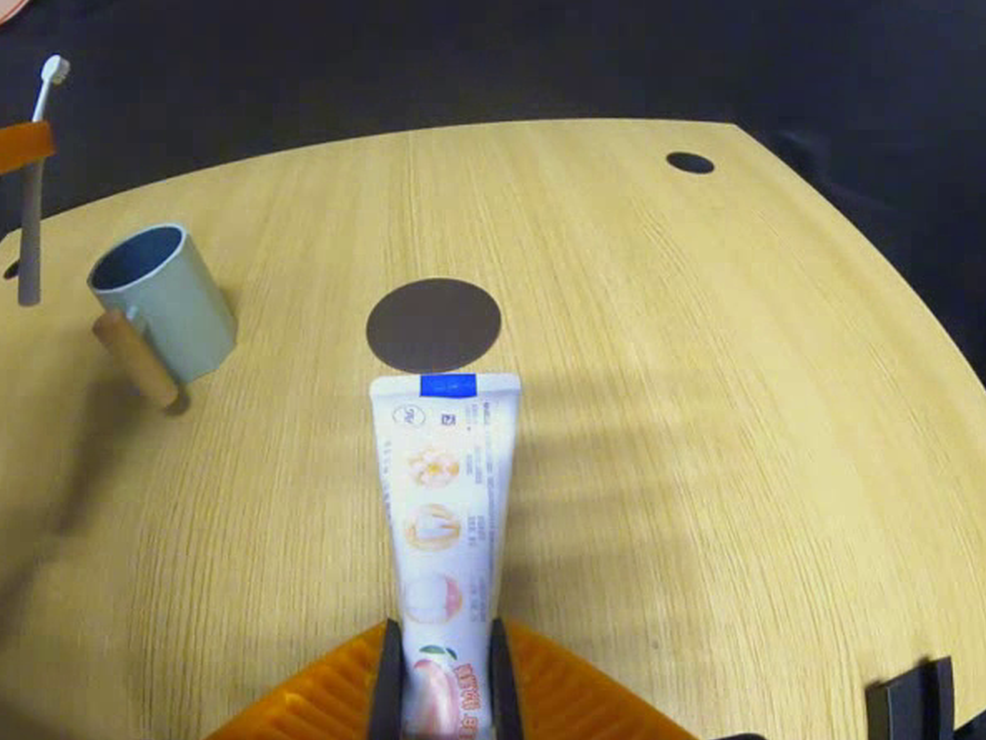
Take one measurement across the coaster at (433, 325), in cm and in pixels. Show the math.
Physical size ≈ 9.3 cm
Edge pixels: (366, 325), (501, 325)
Size in the image = 501 − 366 = 135 px
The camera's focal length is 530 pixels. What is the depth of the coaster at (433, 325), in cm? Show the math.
Distance = focal length × physical size ÷ size in the image = 530 × 9.3 ÷ 135 = 36.5 cm
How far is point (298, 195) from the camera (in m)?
0.519
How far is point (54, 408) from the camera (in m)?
0.358
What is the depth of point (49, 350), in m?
0.410
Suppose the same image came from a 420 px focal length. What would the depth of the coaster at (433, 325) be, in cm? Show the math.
Distance = focal length × physical size ÷ size in the image = 420 × 9.3 ÷ 135 = 28.9 cm
